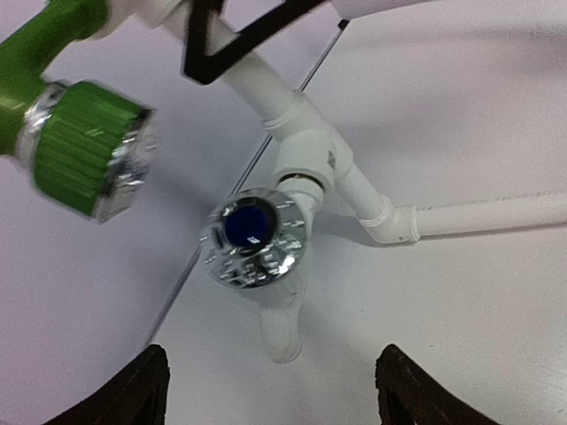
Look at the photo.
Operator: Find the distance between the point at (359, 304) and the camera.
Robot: approximately 26.5 cm
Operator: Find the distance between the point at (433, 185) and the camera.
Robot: approximately 27.6 cm
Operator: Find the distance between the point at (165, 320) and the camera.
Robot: approximately 45.0 cm
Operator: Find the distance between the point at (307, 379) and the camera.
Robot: approximately 25.4 cm
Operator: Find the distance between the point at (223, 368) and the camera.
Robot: approximately 32.4 cm
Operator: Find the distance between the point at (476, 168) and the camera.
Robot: approximately 25.1 cm
